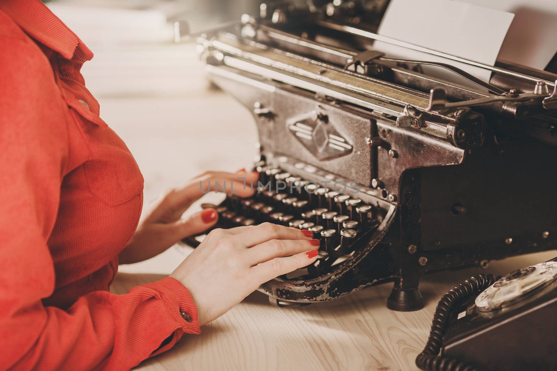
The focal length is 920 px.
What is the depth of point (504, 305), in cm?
93.1
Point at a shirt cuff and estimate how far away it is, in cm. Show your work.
Location: (178, 304)
Edges: (161, 279), (199, 333)
Apparent size = sqrt((199 - 161)^2 + (333 - 279)^2) = 66 px
Real size: about 7.2 cm
Distance = focal length * real size / apparent size = 920 * 7.2 / 66 = 100.4 cm
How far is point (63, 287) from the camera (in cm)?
105.4
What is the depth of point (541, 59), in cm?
117.9
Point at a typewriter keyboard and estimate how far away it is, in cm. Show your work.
Location: (305, 214)
Edges: (203, 204), (373, 231)
Apparent size = sqrt((373 - 203)^2 + (231 - 204)^2) = 172 px
Real size: about 23.2 cm
Distance = focal length * real size / apparent size = 920 * 23.2 / 172 = 124.1 cm
